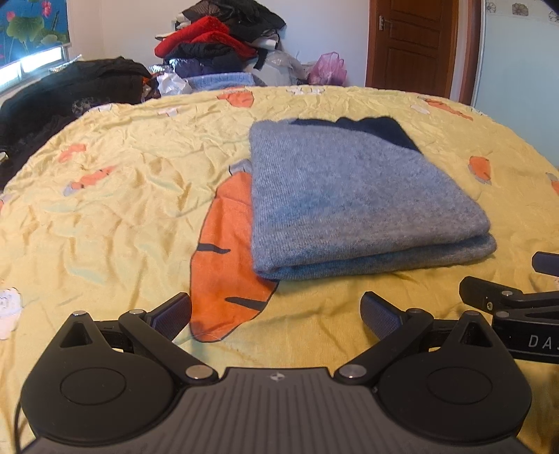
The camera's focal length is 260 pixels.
(1) Which object lies further away from the lens, the yellow bed sheet near (x=122, y=196) or the surface at (x=430, y=156)?
Solution: the surface at (x=430, y=156)
(2) Which object lies further away from the lens, the surface at (x=126, y=343) or the gray sweater near (x=353, y=199)?
Solution: the gray sweater near (x=353, y=199)
(3) Which object lies further away from the lens, the surface at (x=133, y=165) or the surface at (x=294, y=52)?
Solution: the surface at (x=294, y=52)
